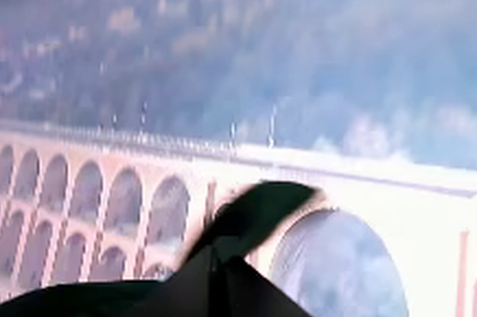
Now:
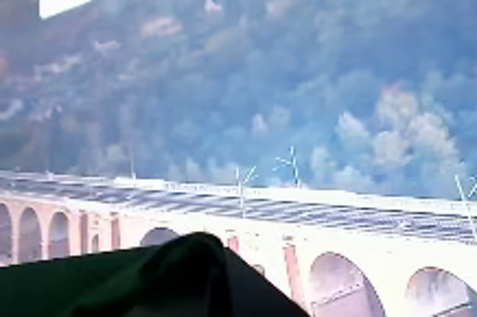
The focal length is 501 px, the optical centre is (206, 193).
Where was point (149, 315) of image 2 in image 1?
on the gripper
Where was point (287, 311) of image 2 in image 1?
on the gripper
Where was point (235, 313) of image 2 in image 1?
on the gripper
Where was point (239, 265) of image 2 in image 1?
on the gripper
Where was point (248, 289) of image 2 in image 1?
on the gripper
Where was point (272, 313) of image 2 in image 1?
on the gripper
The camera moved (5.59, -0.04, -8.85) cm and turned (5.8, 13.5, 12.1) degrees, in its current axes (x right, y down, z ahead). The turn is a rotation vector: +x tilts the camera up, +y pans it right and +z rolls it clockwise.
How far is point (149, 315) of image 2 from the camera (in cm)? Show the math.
In image 1: it moves with the camera, so can't triangulate
Depth ≈ 11.2 cm
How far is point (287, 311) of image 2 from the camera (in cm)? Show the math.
In image 1: it moves with the camera, so can't triangulate
Depth ≈ 11.6 cm
